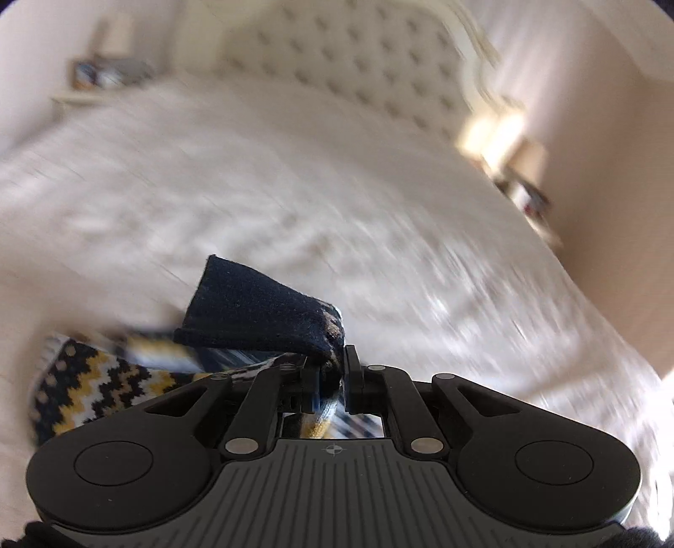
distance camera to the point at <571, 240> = 178 cm
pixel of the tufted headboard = <350, 72>
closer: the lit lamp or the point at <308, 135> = The point at <308, 135>
